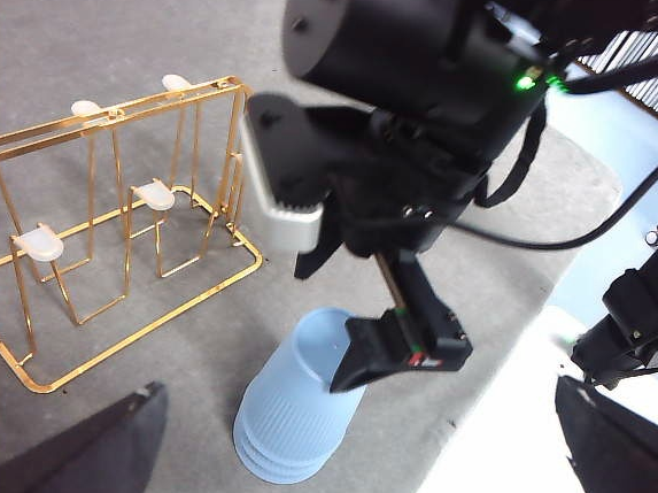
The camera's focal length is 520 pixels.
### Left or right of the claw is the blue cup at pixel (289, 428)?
Left, as far as I can tell.

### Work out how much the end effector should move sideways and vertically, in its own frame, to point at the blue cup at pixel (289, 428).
It's 5.0 cm left and 15.1 cm down.

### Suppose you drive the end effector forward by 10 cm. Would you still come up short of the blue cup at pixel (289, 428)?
Yes.

